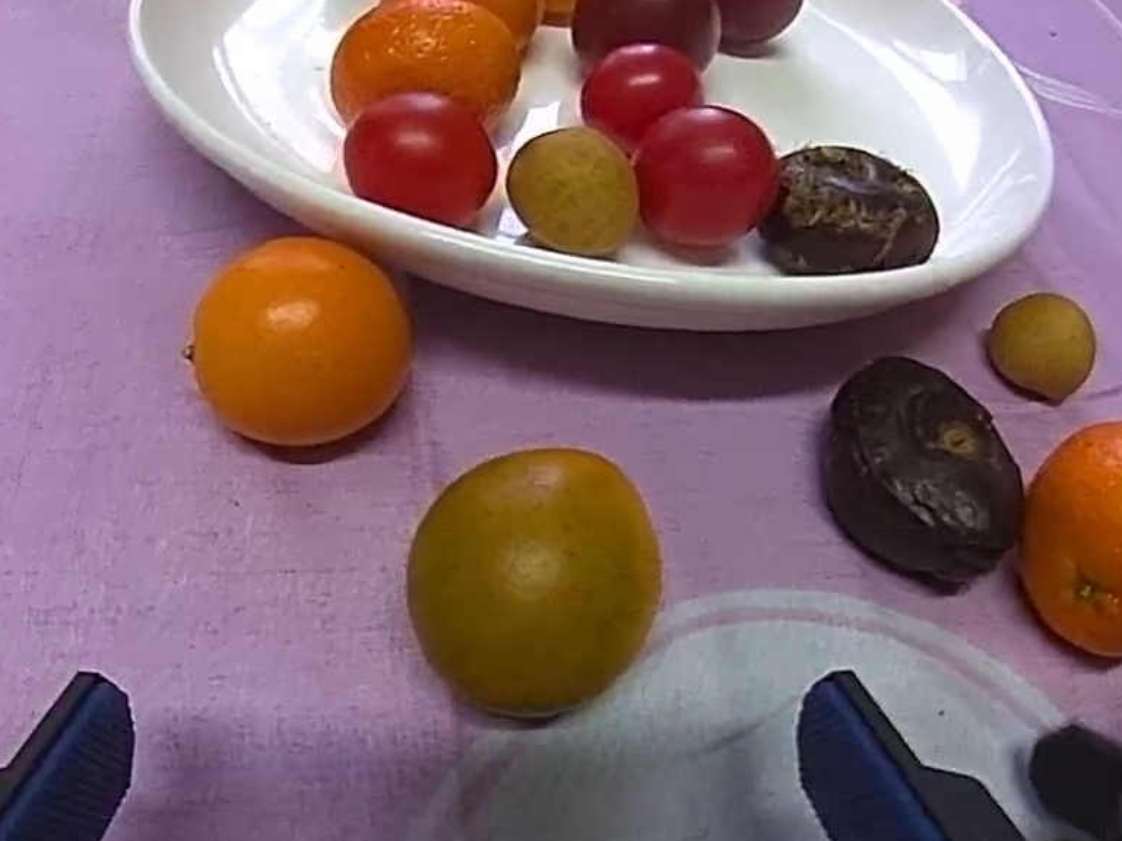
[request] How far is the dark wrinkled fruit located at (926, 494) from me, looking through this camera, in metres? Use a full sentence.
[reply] The estimated depth of the dark wrinkled fruit located at (926, 494) from the camera is 0.14 metres.
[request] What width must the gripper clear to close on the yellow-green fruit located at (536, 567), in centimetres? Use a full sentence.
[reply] The yellow-green fruit located at (536, 567) measures 4 centimetres across.
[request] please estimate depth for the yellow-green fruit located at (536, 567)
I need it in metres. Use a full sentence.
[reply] Measured from the camera, the yellow-green fruit located at (536, 567) is 0.12 metres away.
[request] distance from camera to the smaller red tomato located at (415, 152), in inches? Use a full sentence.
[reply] From the viewpoint of this photo, the smaller red tomato located at (415, 152) is 7 inches away.
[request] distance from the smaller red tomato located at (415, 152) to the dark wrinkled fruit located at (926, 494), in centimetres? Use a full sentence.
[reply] A straight line from the smaller red tomato located at (415, 152) to the dark wrinkled fruit located at (926, 494) would be 11 centimetres long.
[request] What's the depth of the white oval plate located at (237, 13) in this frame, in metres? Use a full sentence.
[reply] From the lens, the white oval plate located at (237, 13) is about 0.24 metres away.
